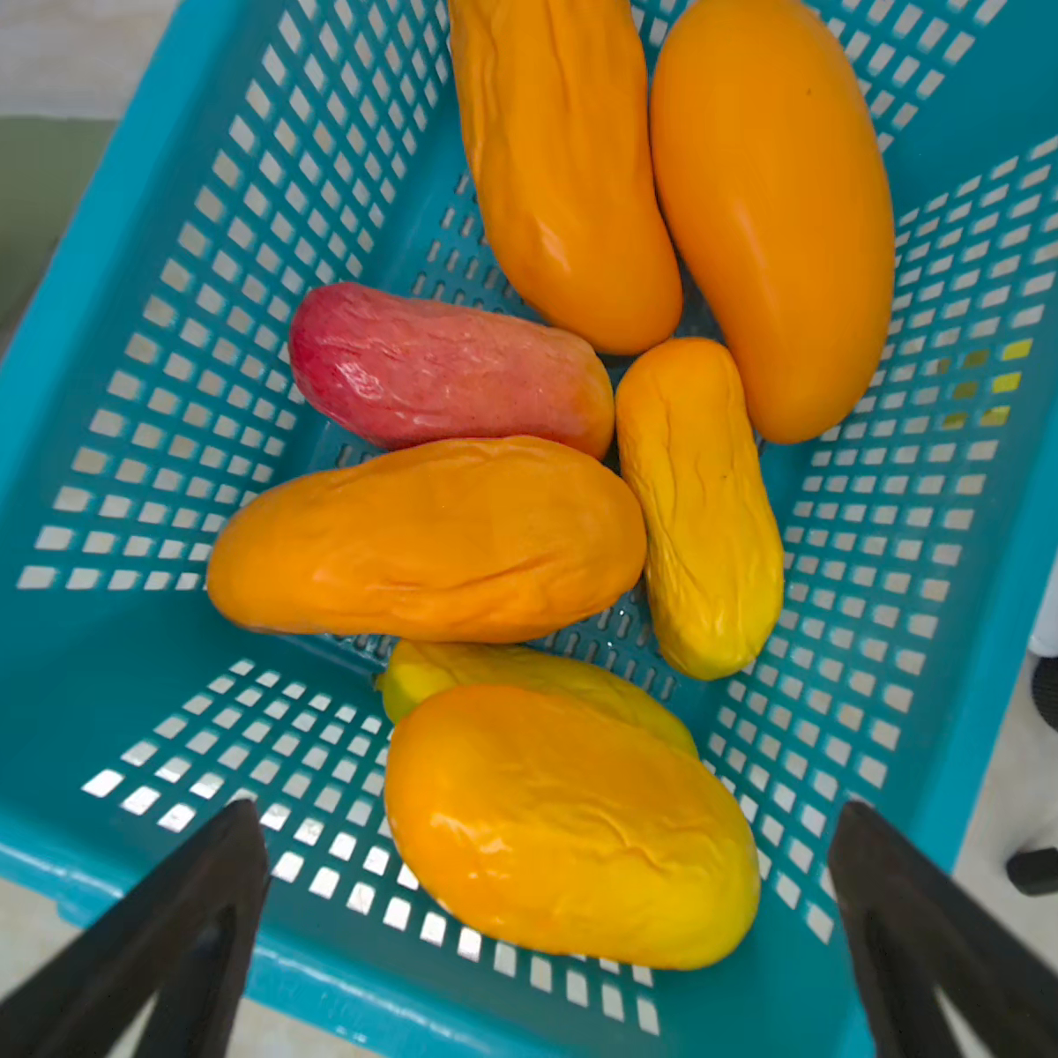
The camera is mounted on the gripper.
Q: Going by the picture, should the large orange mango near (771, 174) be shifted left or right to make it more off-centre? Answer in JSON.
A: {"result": "right"}
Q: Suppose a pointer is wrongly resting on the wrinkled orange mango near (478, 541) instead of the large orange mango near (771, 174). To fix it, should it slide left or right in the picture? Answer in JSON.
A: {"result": "right"}
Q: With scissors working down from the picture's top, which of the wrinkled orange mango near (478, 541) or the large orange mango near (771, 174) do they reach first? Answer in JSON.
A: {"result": "the large orange mango"}
